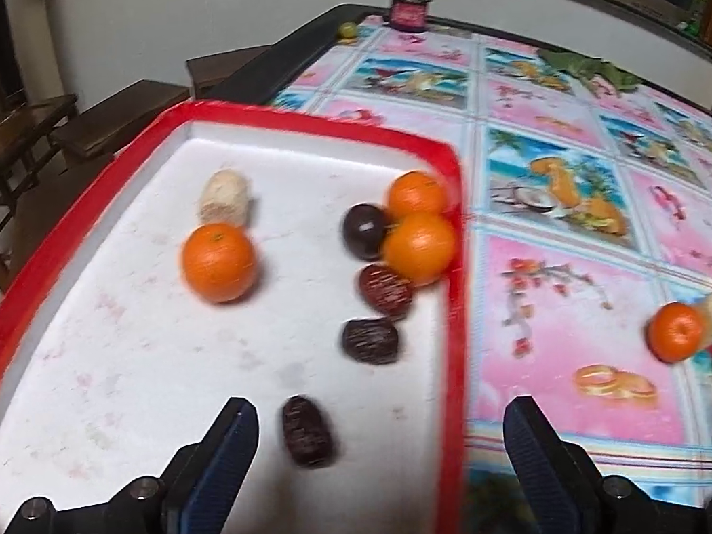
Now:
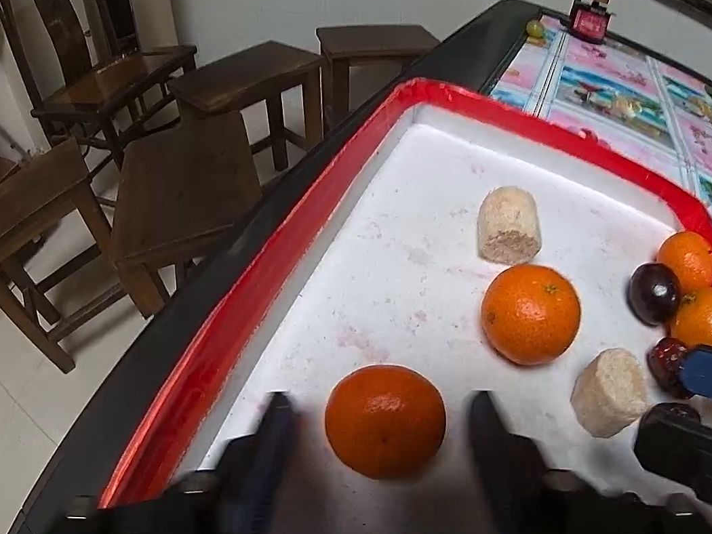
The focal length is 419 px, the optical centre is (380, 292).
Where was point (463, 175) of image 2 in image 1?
[214, 171]
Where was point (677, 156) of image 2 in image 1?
[465, 115]
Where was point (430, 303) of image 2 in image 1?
[160, 271]
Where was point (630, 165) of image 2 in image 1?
[376, 129]
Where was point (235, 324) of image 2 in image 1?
[24, 298]
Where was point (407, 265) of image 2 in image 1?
[150, 246]
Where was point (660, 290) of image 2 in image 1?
[366, 226]
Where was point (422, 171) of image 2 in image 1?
[182, 175]
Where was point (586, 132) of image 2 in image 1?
[362, 112]
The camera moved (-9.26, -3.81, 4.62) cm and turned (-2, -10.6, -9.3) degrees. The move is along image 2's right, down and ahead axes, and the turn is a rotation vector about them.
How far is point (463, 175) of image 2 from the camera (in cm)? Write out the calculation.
In image 1: (214, 171)
Lens distortion: too large to triangulate
Estimated depth: about 22.1 cm
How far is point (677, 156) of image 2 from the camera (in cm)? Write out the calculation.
In image 1: (465, 115)
Lens distortion: too large to triangulate
Estimated depth: about 29.0 cm
